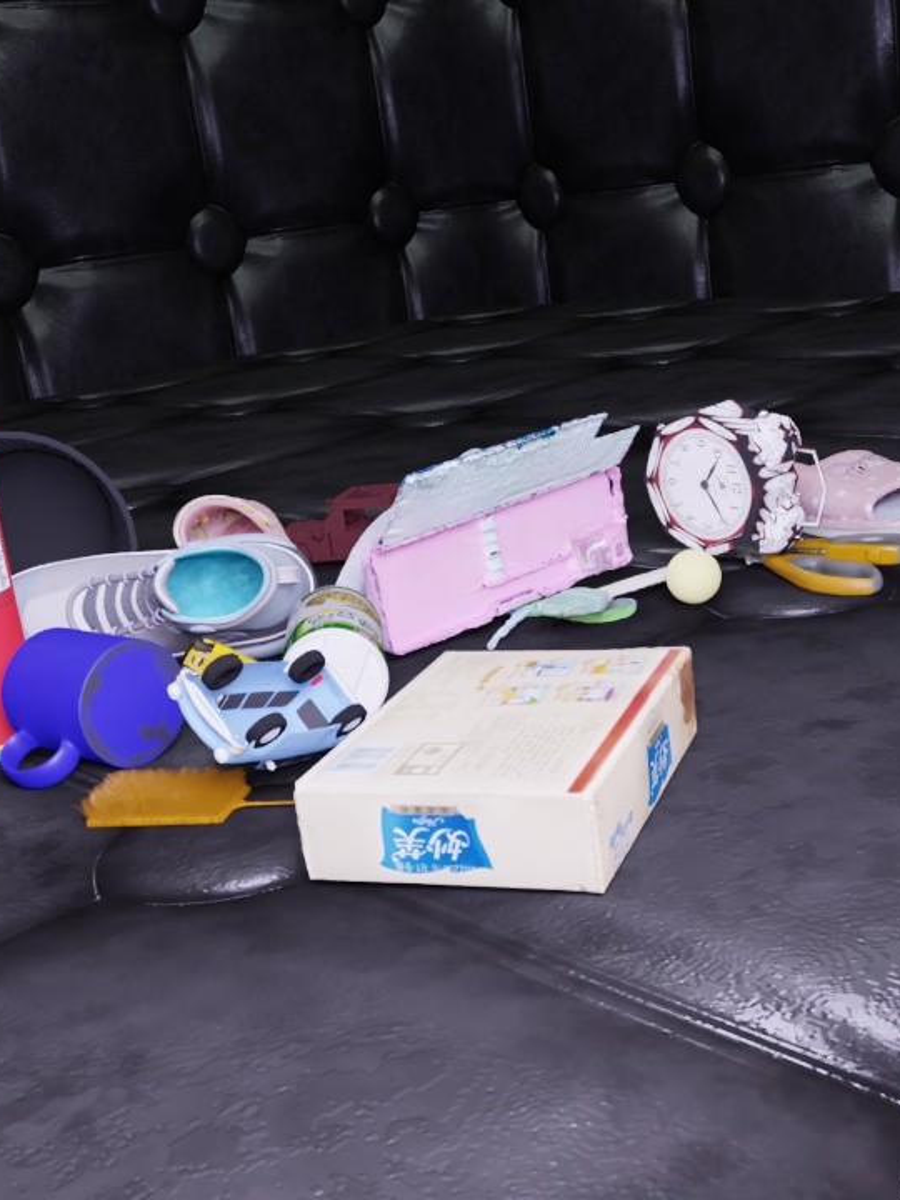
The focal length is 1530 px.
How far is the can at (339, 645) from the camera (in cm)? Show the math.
Opposite edges: (288, 623), (389, 684)
True span across the line of sight ~ 7.7 cm
Apparent span = sqrt((389 - 288)**2 + (684 - 623)**2) = 118 px
Distance from the camera = focal length * true span / apparent span = 1530 * 7.7 / 118 = 99.8 cm
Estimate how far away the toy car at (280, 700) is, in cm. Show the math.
Opposite edges: (173, 700), (366, 708)
True span across the line of sight ~ 10.9 cm
Apparent span = sqrt((366 - 173)**2 + (708 - 700)**2) = 193 px
Distance from the camera = focal length * true span / apparent span = 1530 * 10.9 / 193 = 86.4 cm
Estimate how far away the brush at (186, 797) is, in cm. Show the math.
Opposite edges: (82, 807), (292, 800)
True span across the line of sight ~ 11.8 cm
Apparent span = sqrt((292 - 82)**2 + (807 - 800)**2) = 210 px
Distance from the camera = focal length * true span / apparent span = 1530 * 11.8 / 210 = 86.0 cm
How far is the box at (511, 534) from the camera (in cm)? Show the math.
Opposite edges: (352, 560), (627, 453)
True span across the line of sight ~ 21.3 cm
Apparent span = sqrt((627 - 352)**2 + (560 - 453)**2) = 295 px
Distance from the camera = focal length * true span / apparent span = 1530 * 21.3 / 295 = 110.5 cm
